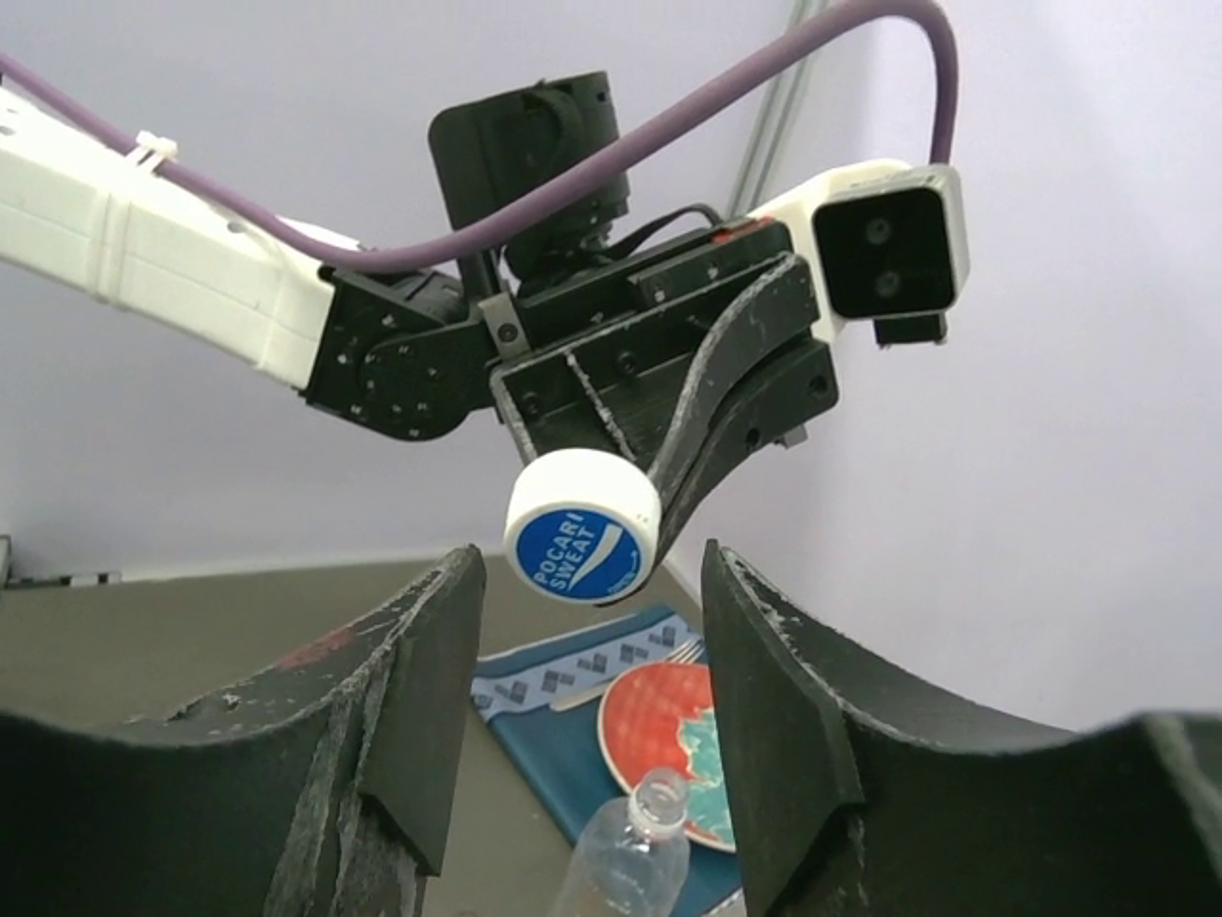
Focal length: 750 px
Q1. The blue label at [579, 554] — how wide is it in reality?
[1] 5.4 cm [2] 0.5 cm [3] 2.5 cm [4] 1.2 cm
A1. 3

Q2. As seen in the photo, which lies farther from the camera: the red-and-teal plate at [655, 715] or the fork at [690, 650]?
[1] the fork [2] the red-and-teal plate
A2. 1

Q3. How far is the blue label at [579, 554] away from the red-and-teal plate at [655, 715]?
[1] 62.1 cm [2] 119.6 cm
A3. 1

